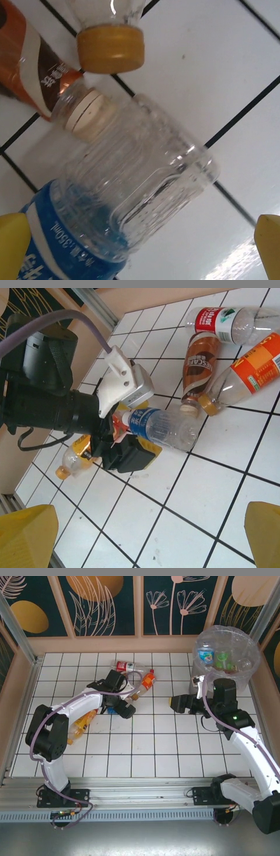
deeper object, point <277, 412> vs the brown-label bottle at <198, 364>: brown-label bottle at <198, 364>
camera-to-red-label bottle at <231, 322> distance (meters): 0.396
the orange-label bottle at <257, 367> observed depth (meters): 0.330
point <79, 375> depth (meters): 0.832
